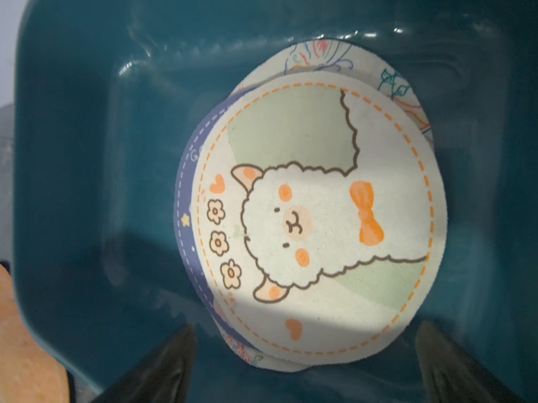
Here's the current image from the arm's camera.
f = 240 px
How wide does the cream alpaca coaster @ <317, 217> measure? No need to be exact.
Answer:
17 centimeters
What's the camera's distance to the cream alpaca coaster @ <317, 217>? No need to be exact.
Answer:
15 centimeters
